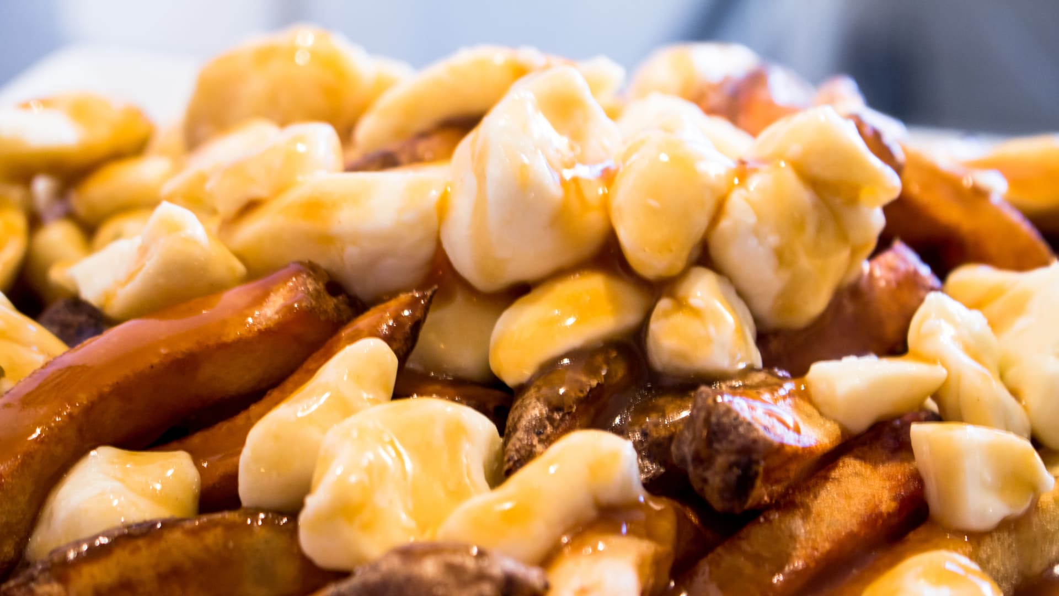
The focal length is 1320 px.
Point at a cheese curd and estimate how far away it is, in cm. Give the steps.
Pixel: (465, 90)
Opposite edges: (357, 124), (611, 60)
Size in the image = sqrt((611 - 357)^2 + (124 - 60)^2) = 262 px
True size: about 4.5 cm
Distance = focal length * true size / size in the image = 1320 * 4.5 / 262 = 22.7 cm
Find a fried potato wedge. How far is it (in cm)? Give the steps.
Pixel: (236, 427)
Opposite edges: (200, 472), (431, 289)
Size in the image = sqrt((431 - 200)^2 + (472 - 289)^2) = 295 px
True size: about 4.0 cm
Distance = focal length * true size / size in the image = 1320 * 4.0 / 295 = 17.9 cm
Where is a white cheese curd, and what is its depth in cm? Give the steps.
Pixel: (531, 184)
Opposite edges: (481, 289), (581, 75)
Size in the image = sqrt((581 - 481)^2 + (289 - 75)^2) = 236 px
True size: about 3.3 cm
Distance = focal length * true size / size in the image = 1320 * 3.3 / 236 = 18.5 cm
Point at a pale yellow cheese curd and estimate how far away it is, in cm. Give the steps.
Pixel: (115, 495)
Opposite edges: (34, 527), (195, 468)
Size in the image = sqrt((195 - 34)^2 + (527 - 468)^2) = 171 px
True size: about 2.2 cm
Distance = focal length * true size / size in the image = 1320 * 2.2 / 171 = 17.0 cm
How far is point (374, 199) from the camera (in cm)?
19.1
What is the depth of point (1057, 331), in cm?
18.9
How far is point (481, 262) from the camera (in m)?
0.184
